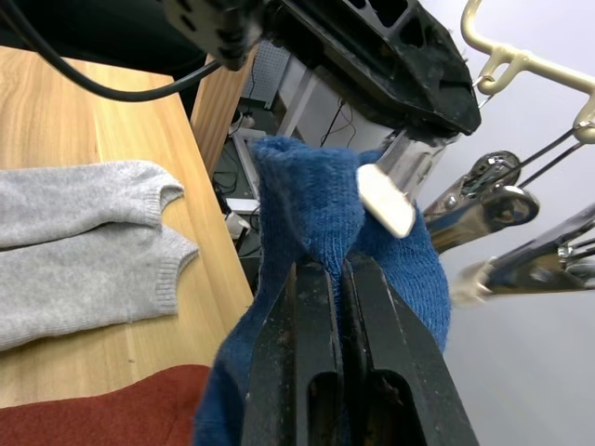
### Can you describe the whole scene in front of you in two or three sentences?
My black gripper fingers are at a piece of blue fabric that looks like a sock, with another black mechanical gripper or arm reaching in from above. On the left, grey and rust red fabric items lie on a light wooden surface. On the right, shiny metal clips hang near a cream-coloured plastic rack in front of a pale wall.

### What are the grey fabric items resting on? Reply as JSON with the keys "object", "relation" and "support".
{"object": "grey fabric items", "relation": "on", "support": "wooden surface"}

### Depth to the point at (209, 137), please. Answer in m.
I'd estimate 0.456m.

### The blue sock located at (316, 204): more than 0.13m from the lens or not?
no

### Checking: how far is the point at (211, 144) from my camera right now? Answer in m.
The depth is 0.464m.

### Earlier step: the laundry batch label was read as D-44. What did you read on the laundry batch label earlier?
The laundry batch label read D-44.

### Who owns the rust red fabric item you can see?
Can't tell from the photo.

